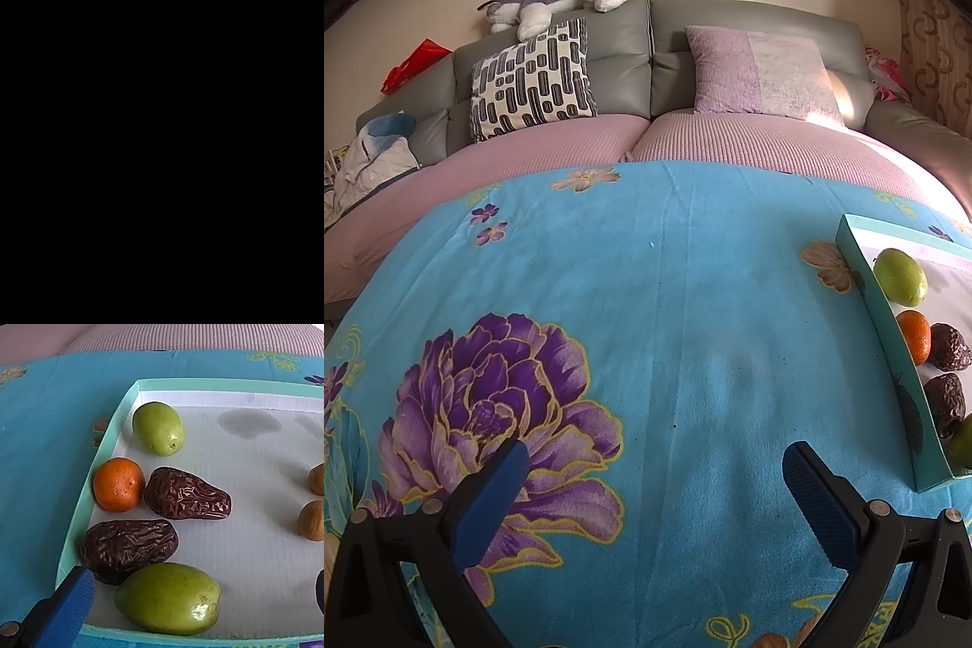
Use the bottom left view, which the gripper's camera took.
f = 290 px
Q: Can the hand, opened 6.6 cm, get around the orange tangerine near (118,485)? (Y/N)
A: Y
